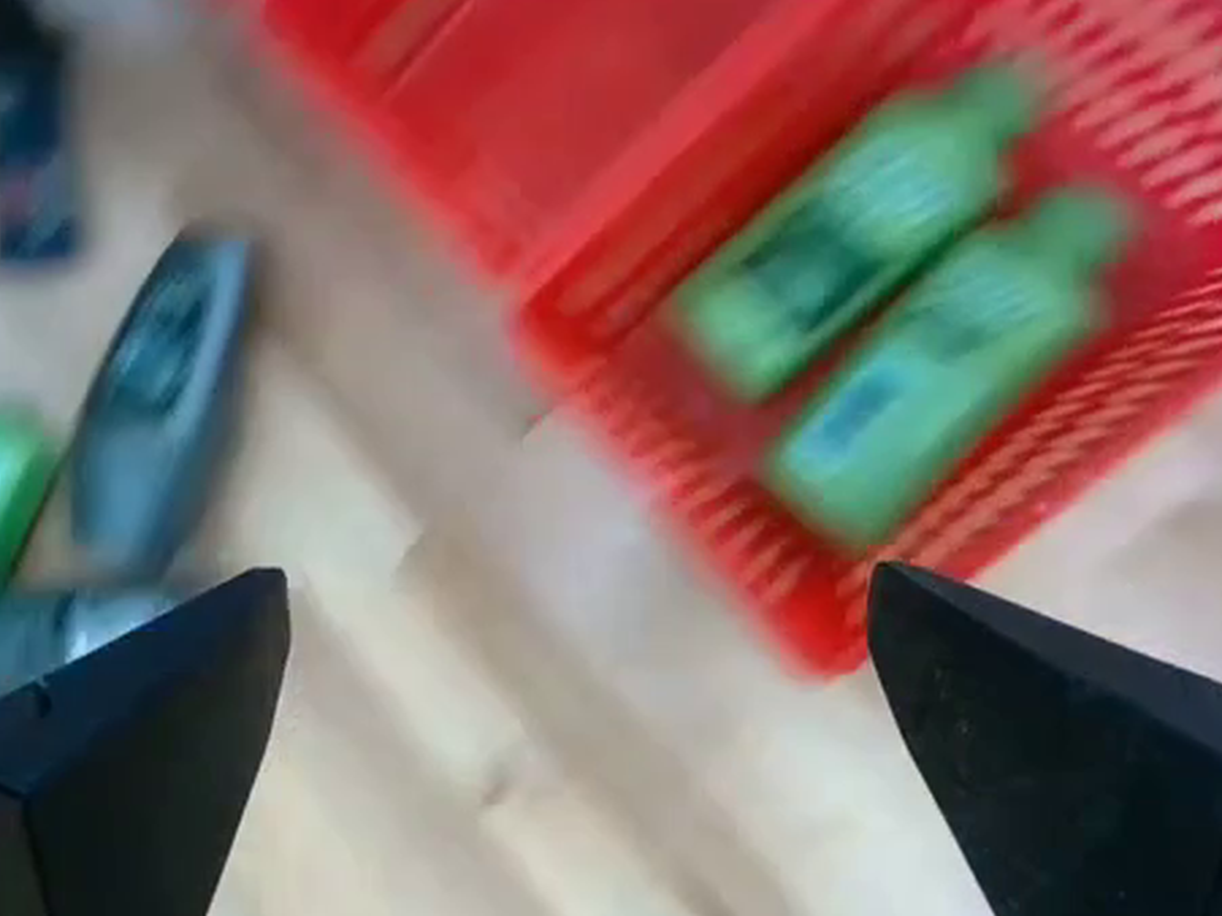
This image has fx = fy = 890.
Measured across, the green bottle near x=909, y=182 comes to 3.4 cm.
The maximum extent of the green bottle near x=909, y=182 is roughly 9.9 cm.
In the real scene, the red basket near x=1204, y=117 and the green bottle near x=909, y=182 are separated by 6.1 cm, point to point.
